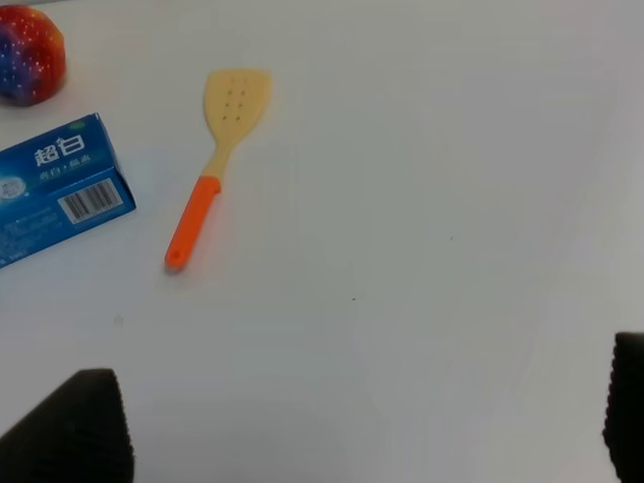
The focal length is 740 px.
(1) Camera distance of pixel column 562, row 329?
Solution: 43.0 cm
(2) Would pixel column 145, row 424 be farther from the viewpoint than pixel column 481, row 107?
Solution: nope
(3) I want to know how far pixel column 314, row 269 is from the camera.
Solution: 46.9 cm
(4) What is the Euclidean distance between pixel column 622, row 111 and pixel column 481, row 107?
Solution: 9.9 cm
(5) As seen in the photo, which lies farther from the camera: pixel column 93, row 121 or pixel column 466, row 477?
Solution: pixel column 93, row 121
(6) How far is pixel column 93, row 121 from pixel column 314, row 269?
Solution: 16.9 cm
(7) Distance of pixel column 622, row 111 from the lens?
Solution: 53.6 cm
